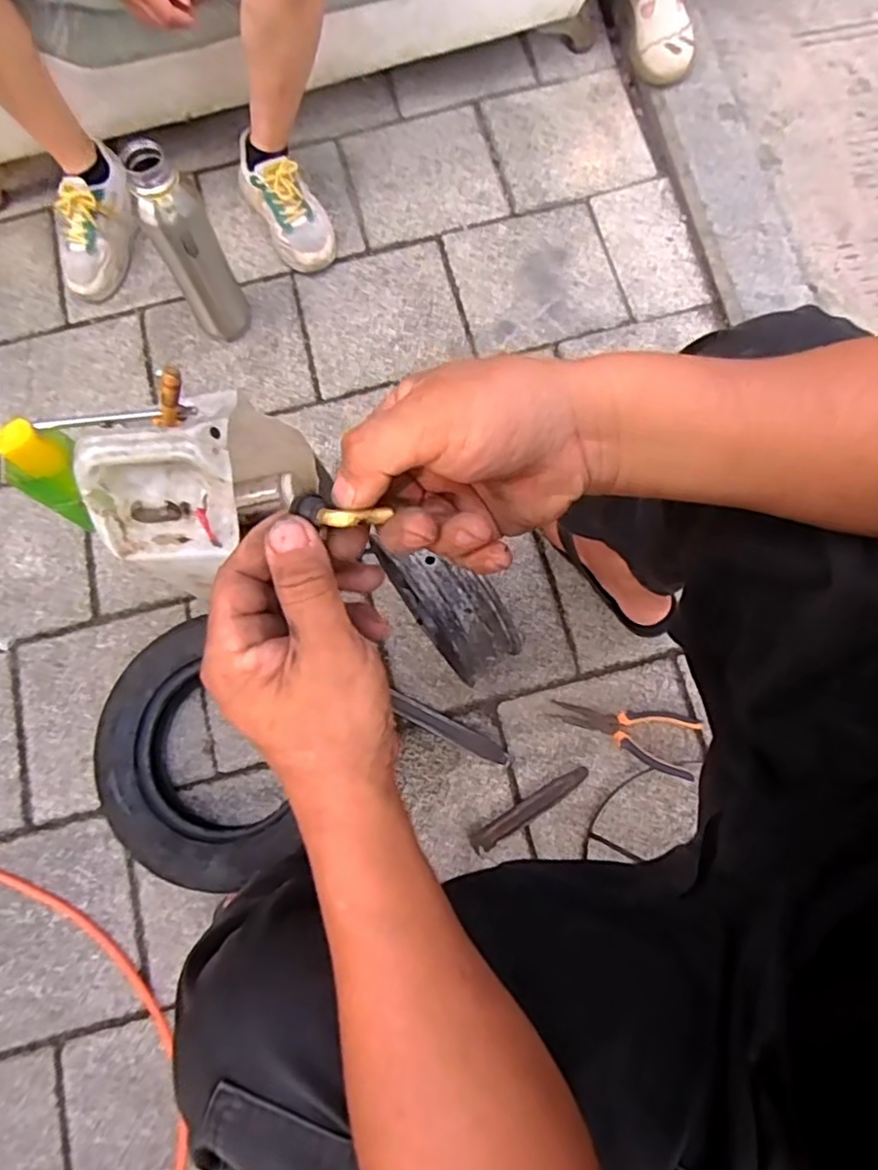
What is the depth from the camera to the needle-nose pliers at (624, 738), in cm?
83.6
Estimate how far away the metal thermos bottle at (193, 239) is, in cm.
87.3
